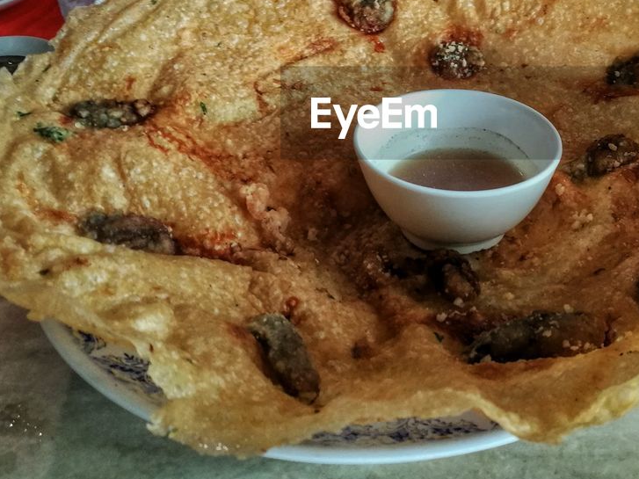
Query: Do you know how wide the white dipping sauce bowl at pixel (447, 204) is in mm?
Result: ~96 mm
